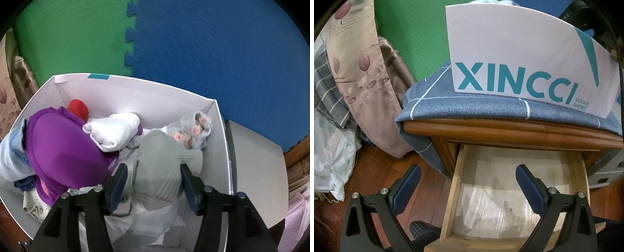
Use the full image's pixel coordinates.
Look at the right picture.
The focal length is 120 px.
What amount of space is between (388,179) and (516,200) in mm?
689

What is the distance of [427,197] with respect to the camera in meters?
0.504

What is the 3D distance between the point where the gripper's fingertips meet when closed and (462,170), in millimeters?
175

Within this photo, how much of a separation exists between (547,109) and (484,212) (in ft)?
0.870

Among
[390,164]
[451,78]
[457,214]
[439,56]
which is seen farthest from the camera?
[390,164]

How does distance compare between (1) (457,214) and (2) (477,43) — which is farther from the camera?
(1) (457,214)

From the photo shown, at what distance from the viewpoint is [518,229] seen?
20.3 cm

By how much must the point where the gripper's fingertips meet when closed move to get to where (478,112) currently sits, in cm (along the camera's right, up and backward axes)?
(1.0, 5.3, 1.4)

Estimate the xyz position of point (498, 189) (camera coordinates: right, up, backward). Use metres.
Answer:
(0.078, -0.151, -0.280)

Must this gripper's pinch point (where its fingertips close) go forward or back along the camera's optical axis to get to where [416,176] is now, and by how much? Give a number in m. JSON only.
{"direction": "back", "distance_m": 0.034}

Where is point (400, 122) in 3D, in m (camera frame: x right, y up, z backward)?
(-0.094, 0.012, -0.145)

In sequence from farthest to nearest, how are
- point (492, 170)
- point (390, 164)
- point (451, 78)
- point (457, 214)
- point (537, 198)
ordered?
1. point (390, 164)
2. point (492, 170)
3. point (457, 214)
4. point (451, 78)
5. point (537, 198)

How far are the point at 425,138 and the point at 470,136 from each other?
0.110 metres

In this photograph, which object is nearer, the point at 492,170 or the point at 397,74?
the point at 492,170

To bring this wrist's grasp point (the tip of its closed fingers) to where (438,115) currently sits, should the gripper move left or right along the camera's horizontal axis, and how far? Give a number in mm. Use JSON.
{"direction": "left", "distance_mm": 33}

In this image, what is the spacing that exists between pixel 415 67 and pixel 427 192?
25.00 inches

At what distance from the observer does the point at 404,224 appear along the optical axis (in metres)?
0.394

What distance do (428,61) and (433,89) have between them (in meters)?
0.435

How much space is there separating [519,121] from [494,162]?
0.756 feet

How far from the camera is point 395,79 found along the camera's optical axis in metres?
0.521

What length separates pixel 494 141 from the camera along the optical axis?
0.135 metres

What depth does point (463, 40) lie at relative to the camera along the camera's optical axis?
10.1 cm

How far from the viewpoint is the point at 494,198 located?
0.265 m

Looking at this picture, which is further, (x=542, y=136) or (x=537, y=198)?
(x=542, y=136)

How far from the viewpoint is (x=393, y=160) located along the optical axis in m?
0.643

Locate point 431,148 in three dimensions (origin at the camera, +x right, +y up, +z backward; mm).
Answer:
(-78, -35, -235)

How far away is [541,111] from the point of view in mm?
109
